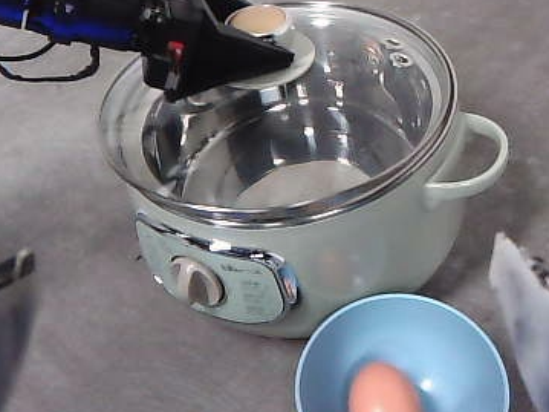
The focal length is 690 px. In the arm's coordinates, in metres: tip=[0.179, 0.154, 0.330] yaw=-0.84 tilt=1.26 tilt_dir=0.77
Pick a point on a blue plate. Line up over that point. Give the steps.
Blue plate: pixel (445, 330)
Going straight down, the gripper lands: below the picture
Error right in the picture ≈ 0.076 m
Error up in the picture ≈ 0.167 m
Picture right, in the arm's axes = (cos(yaw), sin(yaw)) = (cos(-0.84), sin(-0.84)) = (0.667, -0.745)
Picture up, in the arm's axes = (-sin(yaw), cos(yaw)) = (0.745, 0.667)
Move = error right * picture right + error up * picture up = 0.076 * (0.667, -0.745) + 0.167 * (0.745, 0.667) = (0.175, 0.055) m
Target = tip + move = (0.179, 0.154) + (0.175, 0.055) = (0.354, 0.209) m
Length of the move = sqrt(0.175^2 + 0.055^2) = 0.183 m
Lined up before the move (within 0.02 m)? 0.183 >= 0.02, so no
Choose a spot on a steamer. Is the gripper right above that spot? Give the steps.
Steamer: pixel (384, 245)
Going straight down, the gripper lands: below the picture
Error right in the picture ≈ 0.043 m
Error up in the picture ≈ 0.196 m
Picture right, in the arm's axes = (cos(yaw), sin(yaw)) = (cos(-0.84), sin(-0.84)) = (0.667, -0.745)
Picture up, in the arm's axes = (-sin(yaw), cos(yaw)) = (0.745, 0.667)
Move = error right * picture right + error up * picture up = 0.043 * (0.667, -0.745) + 0.196 * (0.745, 0.667) = (0.175, 0.099) m
Target = tip + move = (0.179, 0.154) + (0.175, 0.099) = (0.354, 0.253) m
Length of the move = sqrt(0.175^2 + 0.099^2) = 0.201 m
Lined up (within 0.02 m)? 0.201 >= 0.02, so no
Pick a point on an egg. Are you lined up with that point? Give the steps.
Egg: pixel (387, 411)
Going straight down, the gripper lands: below the picture
Error right in the picture ≈ 0.034 m
Error up in the picture ≈ 0.121 m
Picture right, in the arm's axes = (cos(yaw), sin(yaw)) = (cos(-0.84), sin(-0.84)) = (0.667, -0.745)
Picture up, in the arm's axes = (-sin(yaw), cos(yaw)) = (0.745, 0.667)
Move = error right * picture right + error up * picture up = 0.034 * (0.667, -0.745) + 0.121 * (0.745, 0.667) = (0.113, 0.055) m
Target = tip + move = (0.179, 0.154) + (0.113, 0.055) = (0.292, 0.209) m
Length of the move = sqrt(0.113^2 + 0.055^2) = 0.126 m
Lined up (within 0.02 m)? 0.126 >= 0.02, so no
